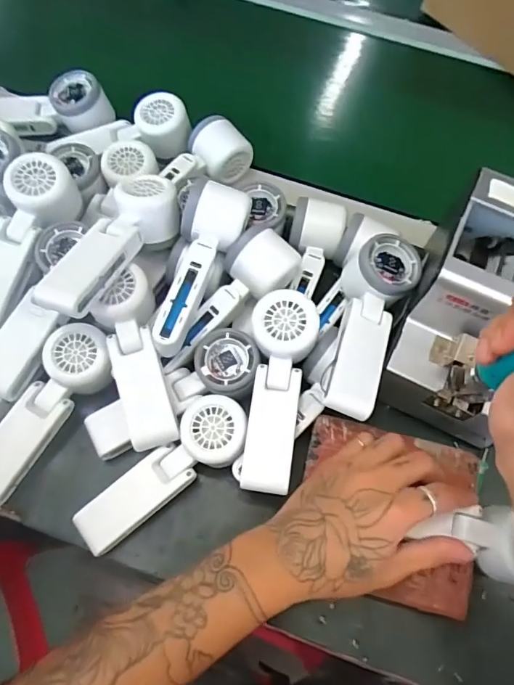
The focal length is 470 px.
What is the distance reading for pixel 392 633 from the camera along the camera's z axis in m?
0.384

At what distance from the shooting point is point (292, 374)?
39.7 centimetres

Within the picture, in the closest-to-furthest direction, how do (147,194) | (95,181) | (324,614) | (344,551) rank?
(344,551)
(324,614)
(147,194)
(95,181)

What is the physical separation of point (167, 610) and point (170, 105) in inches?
19.57

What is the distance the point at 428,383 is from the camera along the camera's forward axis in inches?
15.52

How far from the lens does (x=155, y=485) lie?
0.393m

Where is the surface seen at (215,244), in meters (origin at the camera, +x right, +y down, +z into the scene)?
(-0.037, -0.088, 0.422)

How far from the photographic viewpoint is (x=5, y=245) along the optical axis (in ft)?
1.374

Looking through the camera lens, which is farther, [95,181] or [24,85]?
[24,85]

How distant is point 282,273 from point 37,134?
1.202 ft

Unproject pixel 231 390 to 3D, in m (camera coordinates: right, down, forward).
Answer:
(-0.022, 0.042, 0.410)

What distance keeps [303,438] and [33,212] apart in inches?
12.57

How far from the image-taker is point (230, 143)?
0.523m

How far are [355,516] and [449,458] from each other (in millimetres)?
132

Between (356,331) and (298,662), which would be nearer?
(356,331)

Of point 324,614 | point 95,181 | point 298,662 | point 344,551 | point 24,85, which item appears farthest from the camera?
point 24,85

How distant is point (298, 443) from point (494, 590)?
208mm

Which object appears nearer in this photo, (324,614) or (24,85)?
(324,614)

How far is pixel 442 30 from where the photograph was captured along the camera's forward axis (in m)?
0.693

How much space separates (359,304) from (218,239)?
14.0 cm

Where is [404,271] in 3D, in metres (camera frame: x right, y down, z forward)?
(0.132, -0.064, 0.419)

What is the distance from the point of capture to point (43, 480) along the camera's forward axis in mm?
414

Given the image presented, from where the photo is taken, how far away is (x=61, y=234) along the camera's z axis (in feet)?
1.412
